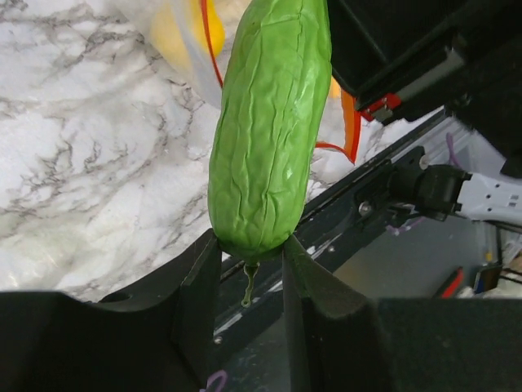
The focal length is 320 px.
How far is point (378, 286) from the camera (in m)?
0.66
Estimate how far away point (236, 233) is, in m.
0.13
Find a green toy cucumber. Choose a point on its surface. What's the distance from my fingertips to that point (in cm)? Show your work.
Where the fingertips would meet: at (249, 240), depth ≈ 14.9 cm
Green toy cucumber: at (269, 122), depth ≈ 12.2 cm
Forward = object depth - fingertip depth = 12.2 - 14.9 = -2.7 cm
Right of the fingertips ≈ 0.9 cm
Down from the fingertips ≈ -4.8 cm
Total distance = √(forward² + right² + down²) = √((-2.7)² + 0.9² + (-4.8)²) = 5.6 cm
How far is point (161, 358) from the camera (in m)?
0.06
